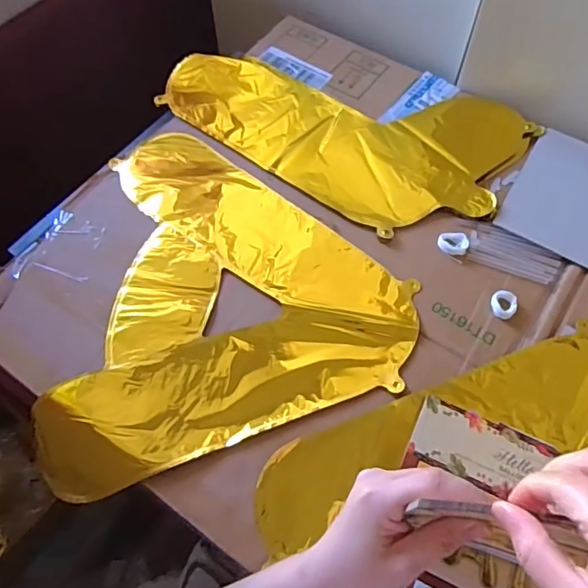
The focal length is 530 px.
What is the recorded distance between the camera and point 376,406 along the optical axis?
1.535ft

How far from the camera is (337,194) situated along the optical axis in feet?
1.903

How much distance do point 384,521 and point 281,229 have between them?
12.90 inches

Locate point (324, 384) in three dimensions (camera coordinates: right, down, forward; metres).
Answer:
(0.028, 0.083, 0.483)

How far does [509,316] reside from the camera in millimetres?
506

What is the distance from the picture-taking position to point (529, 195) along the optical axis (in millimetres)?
574

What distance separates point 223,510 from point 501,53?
0.594 m

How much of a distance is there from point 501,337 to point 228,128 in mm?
395

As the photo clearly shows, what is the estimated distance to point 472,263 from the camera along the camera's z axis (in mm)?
540

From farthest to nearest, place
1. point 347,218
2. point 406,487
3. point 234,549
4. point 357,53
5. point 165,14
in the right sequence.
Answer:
point 165,14
point 357,53
point 347,218
point 234,549
point 406,487

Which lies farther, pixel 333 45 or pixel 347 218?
pixel 333 45

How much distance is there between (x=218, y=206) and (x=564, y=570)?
0.456 metres

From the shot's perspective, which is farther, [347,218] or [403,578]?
[347,218]

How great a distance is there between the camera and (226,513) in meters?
0.434

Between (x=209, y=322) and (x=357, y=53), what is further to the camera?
(x=357, y=53)

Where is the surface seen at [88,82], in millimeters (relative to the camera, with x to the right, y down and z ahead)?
(-410, -422, 1053)

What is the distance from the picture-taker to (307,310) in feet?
1.697

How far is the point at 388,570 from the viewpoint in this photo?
300 millimetres

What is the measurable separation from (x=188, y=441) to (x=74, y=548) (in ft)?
2.616

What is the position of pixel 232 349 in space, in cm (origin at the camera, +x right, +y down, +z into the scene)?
(-5.8, 5.2, 49.7)

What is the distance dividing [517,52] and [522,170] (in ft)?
0.502

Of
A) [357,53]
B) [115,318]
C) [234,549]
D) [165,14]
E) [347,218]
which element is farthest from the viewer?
[165,14]

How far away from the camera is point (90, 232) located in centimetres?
56.8
